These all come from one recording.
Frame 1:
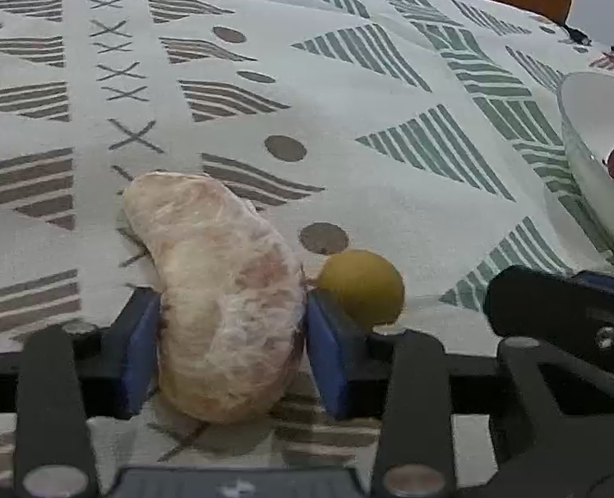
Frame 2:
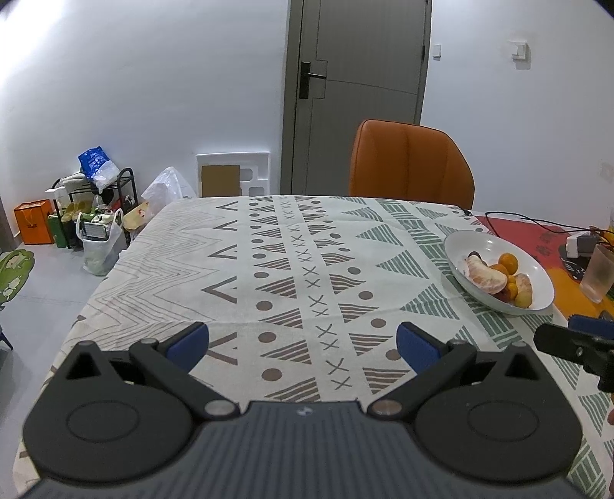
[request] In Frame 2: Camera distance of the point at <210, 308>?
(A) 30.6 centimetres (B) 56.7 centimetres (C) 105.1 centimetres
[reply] A
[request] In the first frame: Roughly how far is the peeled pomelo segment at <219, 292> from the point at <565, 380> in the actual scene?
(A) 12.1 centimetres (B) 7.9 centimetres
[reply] B
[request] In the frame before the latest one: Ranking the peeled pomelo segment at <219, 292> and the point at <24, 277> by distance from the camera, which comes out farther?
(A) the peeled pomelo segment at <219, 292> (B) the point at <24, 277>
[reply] B
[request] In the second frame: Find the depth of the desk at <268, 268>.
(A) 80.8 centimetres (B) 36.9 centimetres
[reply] B
